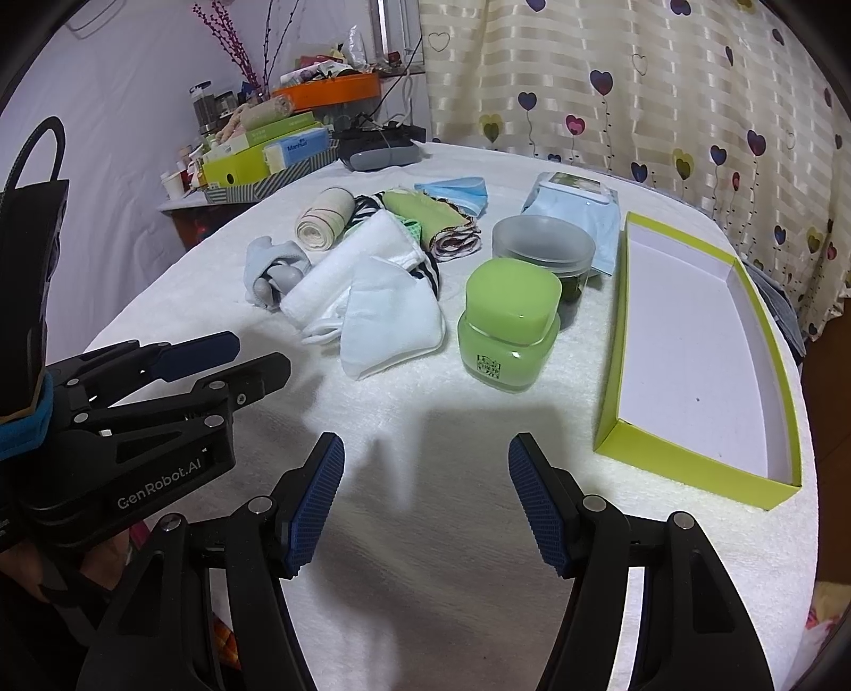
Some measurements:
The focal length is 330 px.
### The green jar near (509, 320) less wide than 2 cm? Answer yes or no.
No.

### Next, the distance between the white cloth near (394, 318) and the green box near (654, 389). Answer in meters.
0.170 m.

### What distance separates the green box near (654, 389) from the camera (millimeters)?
172 mm.

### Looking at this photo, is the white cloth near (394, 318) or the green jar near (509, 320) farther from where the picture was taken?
The white cloth.

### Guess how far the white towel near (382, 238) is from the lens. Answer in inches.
8.3 in.

